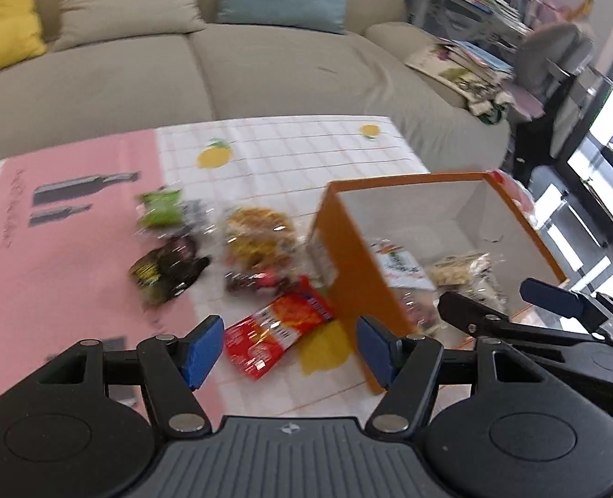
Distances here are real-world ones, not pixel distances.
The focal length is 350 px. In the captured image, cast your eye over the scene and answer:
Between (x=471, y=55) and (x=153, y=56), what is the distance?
3.215 ft

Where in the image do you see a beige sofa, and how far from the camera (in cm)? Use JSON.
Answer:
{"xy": [242, 69], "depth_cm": 73.0}

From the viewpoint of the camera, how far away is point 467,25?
1230 mm

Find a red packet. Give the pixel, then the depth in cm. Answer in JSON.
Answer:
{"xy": [279, 332], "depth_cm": 35.4}

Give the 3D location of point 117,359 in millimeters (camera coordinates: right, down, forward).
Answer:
(-52, 31, 84)

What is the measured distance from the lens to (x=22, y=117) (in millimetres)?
487

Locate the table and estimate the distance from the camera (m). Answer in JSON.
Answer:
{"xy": [288, 148], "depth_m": 0.581}

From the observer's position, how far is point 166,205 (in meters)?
0.37

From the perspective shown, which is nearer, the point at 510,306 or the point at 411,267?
the point at 411,267

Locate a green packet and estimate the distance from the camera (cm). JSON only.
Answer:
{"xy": [160, 206], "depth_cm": 36.8}

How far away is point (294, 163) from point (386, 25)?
3.531 feet

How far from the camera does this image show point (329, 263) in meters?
0.40

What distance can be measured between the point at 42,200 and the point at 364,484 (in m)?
0.54

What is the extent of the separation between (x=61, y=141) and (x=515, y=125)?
56.94 inches

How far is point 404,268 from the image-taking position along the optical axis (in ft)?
1.33

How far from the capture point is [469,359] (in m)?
0.09

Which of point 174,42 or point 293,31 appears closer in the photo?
point 174,42

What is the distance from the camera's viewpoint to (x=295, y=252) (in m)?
0.42

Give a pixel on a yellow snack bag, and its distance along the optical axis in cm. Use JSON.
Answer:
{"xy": [258, 236], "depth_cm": 40.4}

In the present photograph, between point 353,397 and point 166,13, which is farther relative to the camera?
point 166,13

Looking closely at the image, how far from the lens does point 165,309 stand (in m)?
0.36

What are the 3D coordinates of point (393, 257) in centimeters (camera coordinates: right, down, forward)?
(11.0, 1.1, 43.2)
